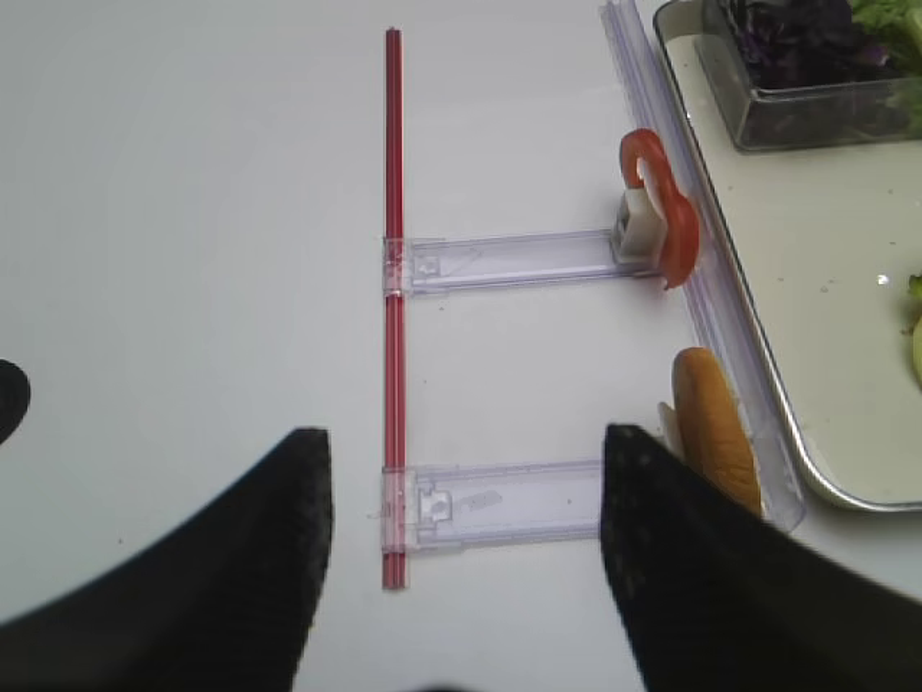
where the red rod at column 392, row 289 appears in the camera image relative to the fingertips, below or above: above
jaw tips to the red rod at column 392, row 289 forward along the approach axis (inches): 11
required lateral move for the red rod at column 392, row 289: left
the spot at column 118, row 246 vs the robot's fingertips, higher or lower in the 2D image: higher
